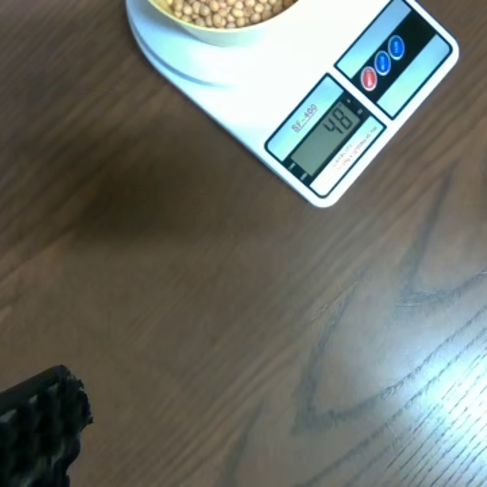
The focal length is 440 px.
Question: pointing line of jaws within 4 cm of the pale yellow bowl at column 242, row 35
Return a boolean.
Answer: false

